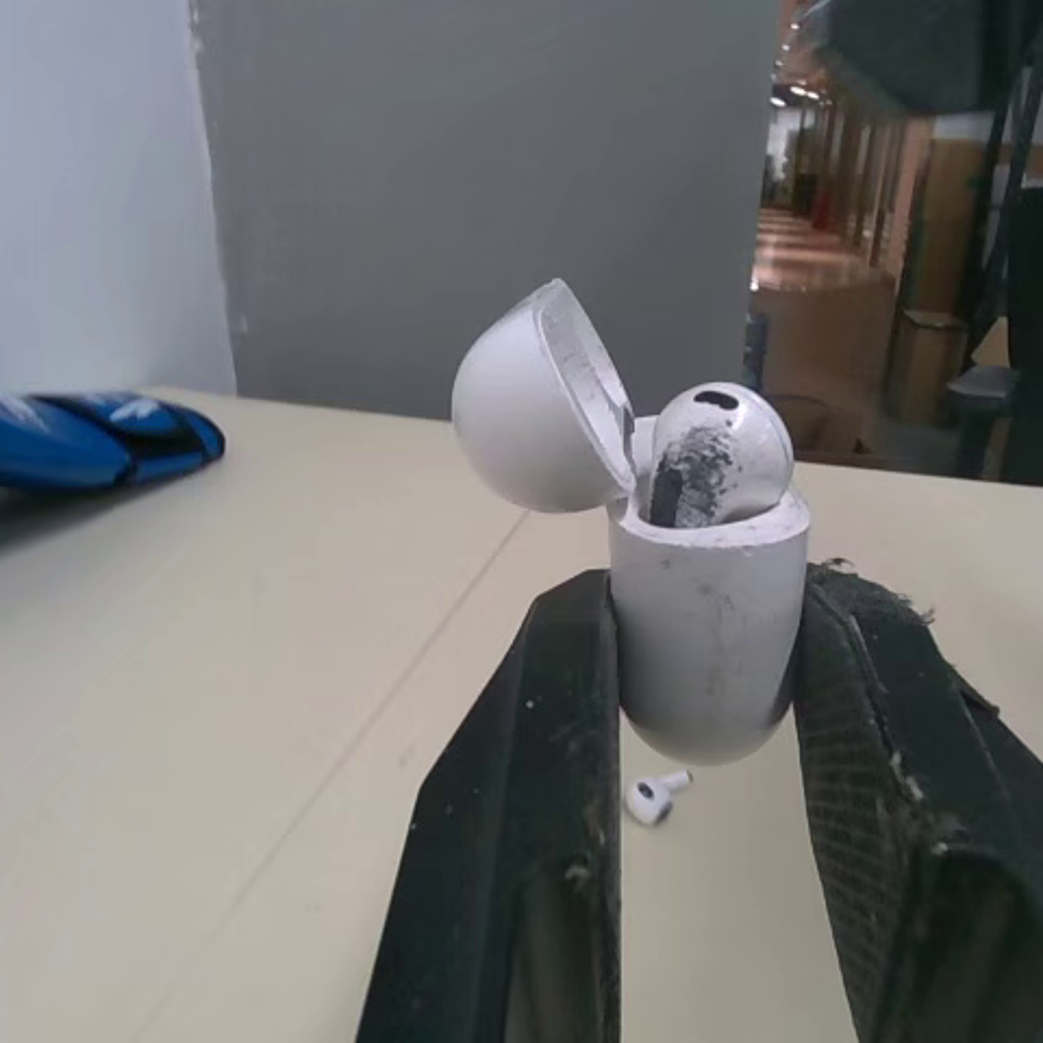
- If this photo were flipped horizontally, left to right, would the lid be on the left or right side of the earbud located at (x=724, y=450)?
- right
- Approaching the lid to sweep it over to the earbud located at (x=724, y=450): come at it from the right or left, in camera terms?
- left
